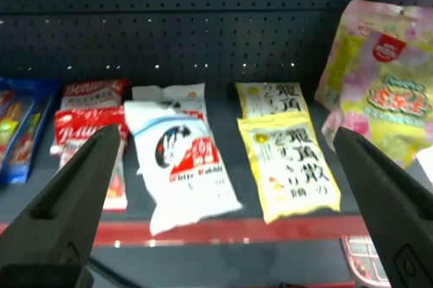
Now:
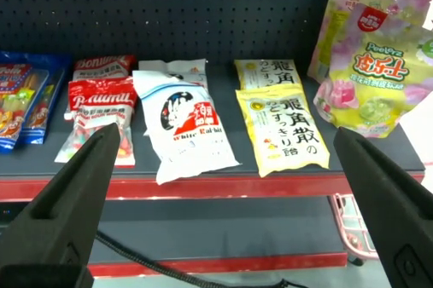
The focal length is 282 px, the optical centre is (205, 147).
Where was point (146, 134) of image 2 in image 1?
[139, 173]
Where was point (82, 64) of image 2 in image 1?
[71, 89]
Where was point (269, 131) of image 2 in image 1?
[274, 168]
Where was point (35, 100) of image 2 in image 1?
[18, 133]
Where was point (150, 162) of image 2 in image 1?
[144, 205]
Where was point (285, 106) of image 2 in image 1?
[291, 139]
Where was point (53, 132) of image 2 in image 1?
[37, 169]
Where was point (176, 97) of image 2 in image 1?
[172, 132]
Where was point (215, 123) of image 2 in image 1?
[215, 160]
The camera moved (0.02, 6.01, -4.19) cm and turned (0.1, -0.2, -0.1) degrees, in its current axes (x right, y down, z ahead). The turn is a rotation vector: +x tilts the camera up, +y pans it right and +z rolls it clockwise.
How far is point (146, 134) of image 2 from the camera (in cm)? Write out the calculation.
Same point in image 1: (139, 173)
Lens distortion: small
Corrected for the turn = (139, 173) rotated by (-0.1, 0.2, 0.1) degrees = (140, 173)
Shift in y = 173 - 134 = 39 px
Pixels from centre = 173 - 147 = 26 px
Depth = (focal length * move down - pixels from centre * move ahead) / shift = (282 * 6.01 - 26 * (-4.19)) / 39 = (1694.82 - (-108.94)) / 39 = 1803.76 / 39 = 46.3 cm
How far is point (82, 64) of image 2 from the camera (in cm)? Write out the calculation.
Same point in image 1: (71, 89)
Lens distortion: small
Corrected for the turn = (71, 89) rotated by (-0.1, 0.2, 0.1) degrees = (72, 89)
Shift in y = 89 - 64 = 25 px
Pixels from centre = 89 - 147 = -58 px
Depth = (focal length * move down - pixels from centre * move ahead) / shift = (282 * 6.01 - (-58) * (-4.19)) / 25 = (1694.82 - 243.02) / 25 = 1451.8 / 25 = 58.1 cm
